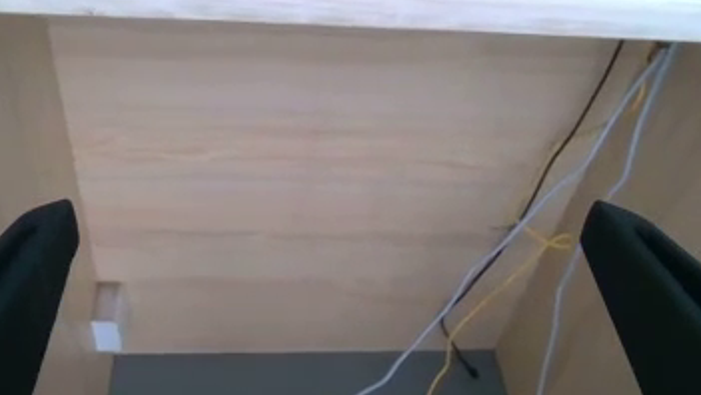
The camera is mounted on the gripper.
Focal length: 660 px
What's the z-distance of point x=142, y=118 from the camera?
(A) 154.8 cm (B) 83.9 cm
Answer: B
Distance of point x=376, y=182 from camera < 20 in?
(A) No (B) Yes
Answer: A
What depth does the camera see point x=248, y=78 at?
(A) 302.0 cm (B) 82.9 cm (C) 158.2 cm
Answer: B
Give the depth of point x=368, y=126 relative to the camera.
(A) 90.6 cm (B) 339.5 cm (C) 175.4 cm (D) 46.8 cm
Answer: A
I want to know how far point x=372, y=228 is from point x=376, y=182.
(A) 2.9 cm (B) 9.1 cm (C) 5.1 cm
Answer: B
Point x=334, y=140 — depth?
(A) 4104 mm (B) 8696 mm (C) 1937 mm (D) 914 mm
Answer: D
